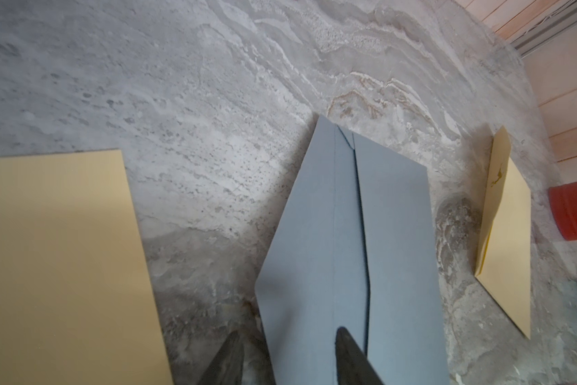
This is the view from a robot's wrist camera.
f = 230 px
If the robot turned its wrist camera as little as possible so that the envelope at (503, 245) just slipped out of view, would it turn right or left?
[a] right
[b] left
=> [b] left
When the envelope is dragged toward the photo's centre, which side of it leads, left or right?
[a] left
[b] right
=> [a] left
